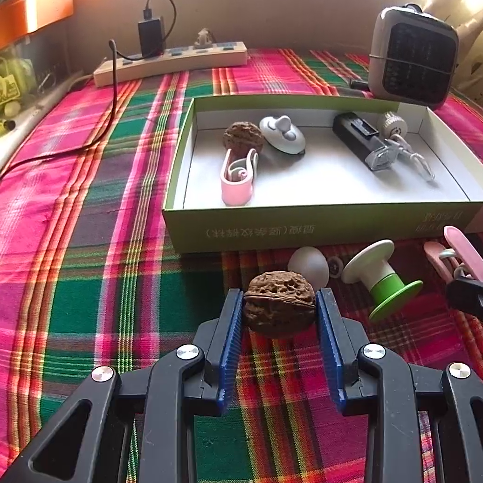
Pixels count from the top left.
Suppose a camera move to centre the green-and-white spool is too small. Which side of centre will the green-and-white spool still be on, right or left? Format: JSON

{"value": "right"}

If this photo were flipped left-to-right, would the white ball be to the right or left of the green-and-white spool? Format: JSON

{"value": "right"}

Cutting away the image from the bottom up, is the green-and-white spool gone before the white round gadget? Format: JSON

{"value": "yes"}

